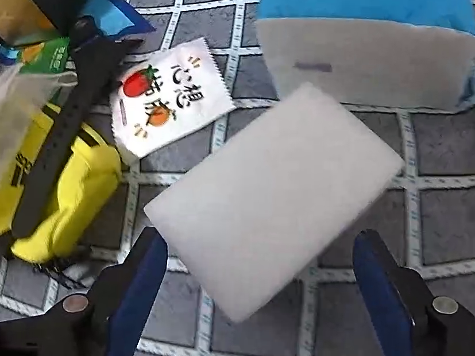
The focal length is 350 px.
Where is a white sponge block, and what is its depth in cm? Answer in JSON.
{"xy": [251, 215], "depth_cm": 11.4}
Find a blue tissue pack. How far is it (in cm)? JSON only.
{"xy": [366, 7], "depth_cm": 11.6}
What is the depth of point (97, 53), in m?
0.205
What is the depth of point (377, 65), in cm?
13.4
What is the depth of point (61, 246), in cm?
13.1
